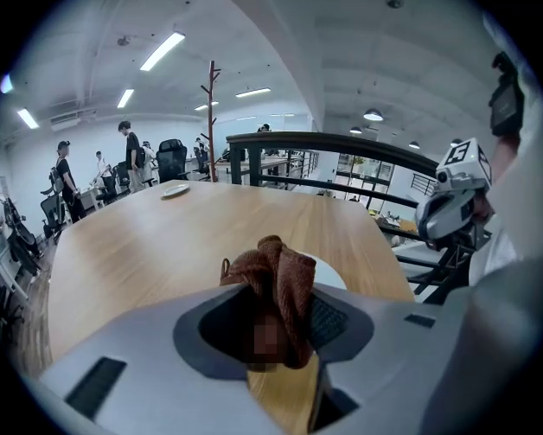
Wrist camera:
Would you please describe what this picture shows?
A gripper holds a brown cloth over a wooden table in a bright, open room, with people and office chairs in the background.
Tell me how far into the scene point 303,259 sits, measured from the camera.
About 99 millimetres
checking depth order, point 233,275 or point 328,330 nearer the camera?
Point 328,330
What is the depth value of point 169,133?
About 3718 millimetres
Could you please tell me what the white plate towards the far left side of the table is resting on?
The wooden tabletop
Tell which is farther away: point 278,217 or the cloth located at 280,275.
Point 278,217
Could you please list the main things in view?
Table, cloth, plates, gripper, people, chairs, coat stand, railing
